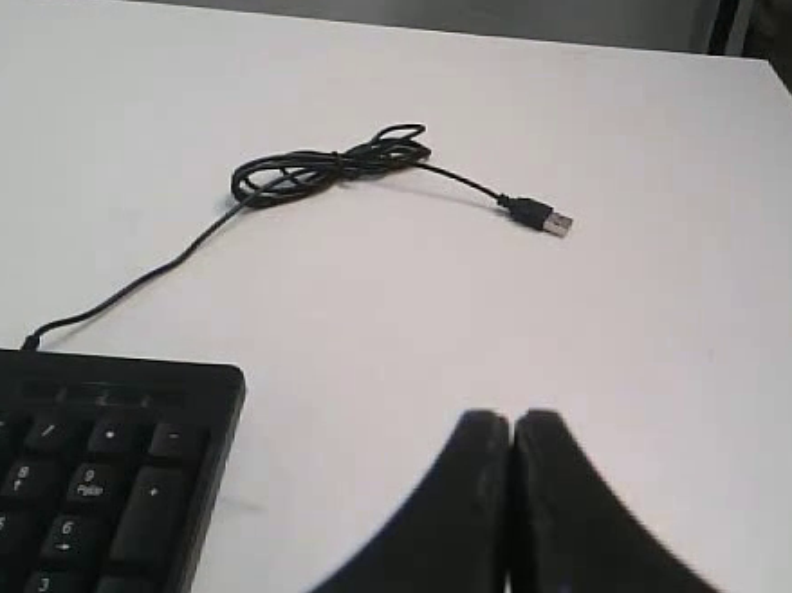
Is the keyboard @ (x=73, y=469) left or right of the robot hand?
Left
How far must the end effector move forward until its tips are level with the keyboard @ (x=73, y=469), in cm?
13.9 centimetres
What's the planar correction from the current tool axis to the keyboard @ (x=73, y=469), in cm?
Left: 13.1 centimetres, down: 8.1 centimetres
